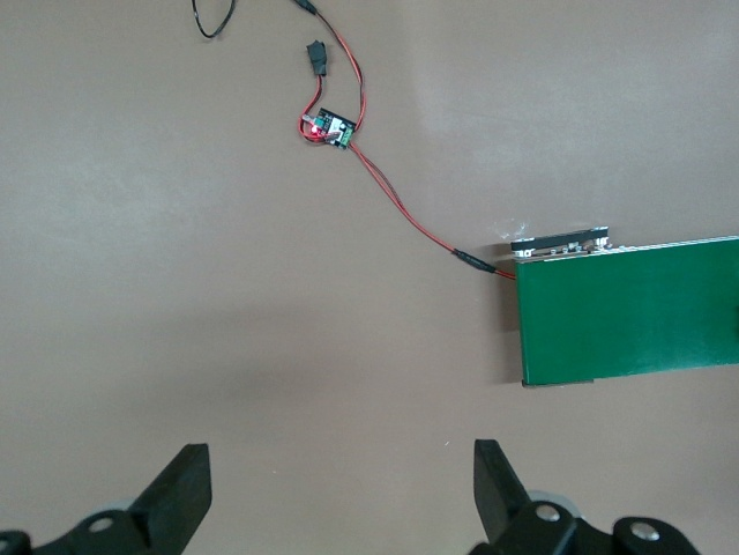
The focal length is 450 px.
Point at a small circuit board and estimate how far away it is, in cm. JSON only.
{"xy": [329, 126], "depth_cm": 55.3}
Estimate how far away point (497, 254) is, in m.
0.578
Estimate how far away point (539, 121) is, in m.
0.551
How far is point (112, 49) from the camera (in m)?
0.554
